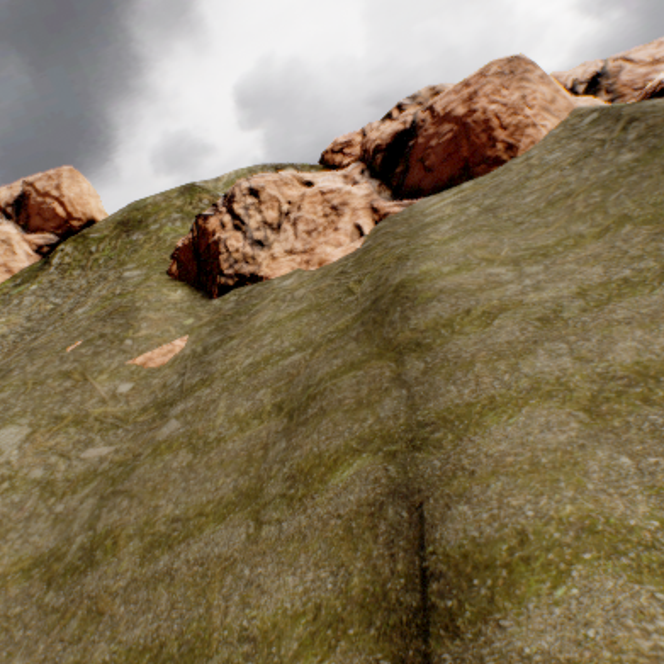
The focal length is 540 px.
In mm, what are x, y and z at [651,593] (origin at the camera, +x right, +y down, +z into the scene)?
(2983, 2464, 5850)

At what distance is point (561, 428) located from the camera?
8.46 meters

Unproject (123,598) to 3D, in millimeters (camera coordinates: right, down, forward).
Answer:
(-4170, 5230, 10638)

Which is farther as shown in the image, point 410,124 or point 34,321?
point 34,321

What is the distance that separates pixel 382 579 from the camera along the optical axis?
7753 millimetres

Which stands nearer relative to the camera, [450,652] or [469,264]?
[450,652]

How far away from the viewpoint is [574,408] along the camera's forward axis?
8.81m

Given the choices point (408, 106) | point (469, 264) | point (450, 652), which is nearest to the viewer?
point (450, 652)

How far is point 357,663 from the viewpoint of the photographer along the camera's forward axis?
22.7 ft

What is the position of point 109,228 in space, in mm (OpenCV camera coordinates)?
(-21848, -10193, 50108)

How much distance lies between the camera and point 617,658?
5.33 m

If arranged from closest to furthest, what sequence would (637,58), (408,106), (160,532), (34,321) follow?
1. (160,532)
2. (34,321)
3. (408,106)
4. (637,58)

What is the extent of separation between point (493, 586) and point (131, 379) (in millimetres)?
18891

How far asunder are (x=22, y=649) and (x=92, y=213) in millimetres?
54353

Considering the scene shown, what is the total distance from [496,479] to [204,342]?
54.6 ft

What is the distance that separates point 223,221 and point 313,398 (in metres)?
21.4

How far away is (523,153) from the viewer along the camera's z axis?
24213 millimetres

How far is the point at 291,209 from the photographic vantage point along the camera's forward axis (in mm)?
31059

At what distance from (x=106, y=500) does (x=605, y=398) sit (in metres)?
12.3

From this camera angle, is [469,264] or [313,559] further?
[469,264]

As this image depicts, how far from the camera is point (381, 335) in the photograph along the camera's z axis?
46.4 ft

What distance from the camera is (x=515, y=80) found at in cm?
2620

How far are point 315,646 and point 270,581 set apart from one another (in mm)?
1678
